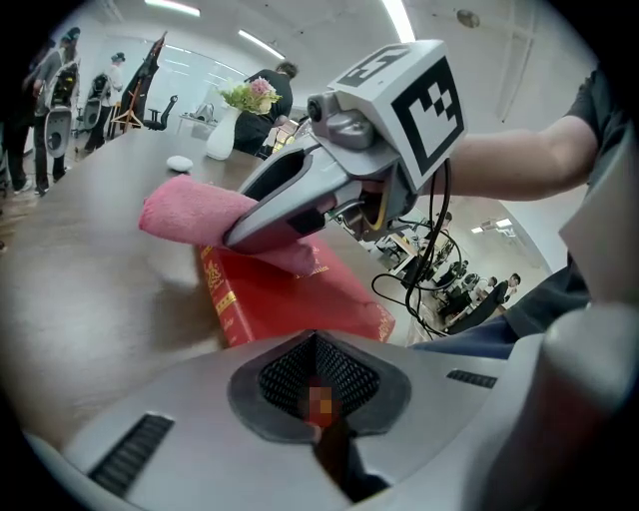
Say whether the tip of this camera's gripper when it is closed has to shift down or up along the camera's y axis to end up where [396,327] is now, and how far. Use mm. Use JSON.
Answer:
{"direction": "down", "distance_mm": 98}

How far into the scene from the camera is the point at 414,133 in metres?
0.067

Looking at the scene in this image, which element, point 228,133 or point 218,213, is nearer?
point 218,213

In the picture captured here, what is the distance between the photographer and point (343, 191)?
0.102 m

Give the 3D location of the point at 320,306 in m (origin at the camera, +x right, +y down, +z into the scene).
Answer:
(0.004, 0.050, 0.142)

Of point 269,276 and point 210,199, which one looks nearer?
point 210,199

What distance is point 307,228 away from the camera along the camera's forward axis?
116 mm

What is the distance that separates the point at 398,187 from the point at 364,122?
0.174ft

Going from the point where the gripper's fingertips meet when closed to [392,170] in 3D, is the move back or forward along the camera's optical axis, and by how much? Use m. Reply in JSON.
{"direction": "back", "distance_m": 0.025}

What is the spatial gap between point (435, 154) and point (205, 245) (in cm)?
19.5

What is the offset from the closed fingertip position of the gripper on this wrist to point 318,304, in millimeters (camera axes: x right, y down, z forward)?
(-7, -5, 33)

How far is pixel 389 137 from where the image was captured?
0.069 metres

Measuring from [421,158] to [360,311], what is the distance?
0.160 m

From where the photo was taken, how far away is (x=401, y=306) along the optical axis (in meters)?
0.357

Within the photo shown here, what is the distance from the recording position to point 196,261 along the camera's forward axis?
0.146 metres

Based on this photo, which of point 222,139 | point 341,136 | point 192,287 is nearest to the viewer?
point 341,136

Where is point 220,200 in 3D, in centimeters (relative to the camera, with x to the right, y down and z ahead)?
(-8.0, -4.6, 10.7)

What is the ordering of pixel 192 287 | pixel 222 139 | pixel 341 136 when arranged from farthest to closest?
pixel 222 139
pixel 192 287
pixel 341 136

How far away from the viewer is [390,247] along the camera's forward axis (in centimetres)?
287.7

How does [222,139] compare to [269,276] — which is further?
[222,139]

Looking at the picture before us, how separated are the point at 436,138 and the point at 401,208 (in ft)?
0.198

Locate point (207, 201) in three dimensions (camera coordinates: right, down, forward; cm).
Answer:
(-8.9, -4.4, 10.2)

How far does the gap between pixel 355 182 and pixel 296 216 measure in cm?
4.9

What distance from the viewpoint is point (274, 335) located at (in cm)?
9.7

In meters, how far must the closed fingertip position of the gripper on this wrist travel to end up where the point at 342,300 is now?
0.060

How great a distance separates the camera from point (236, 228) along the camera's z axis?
0.372 ft

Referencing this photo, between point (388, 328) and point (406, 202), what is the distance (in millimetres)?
147
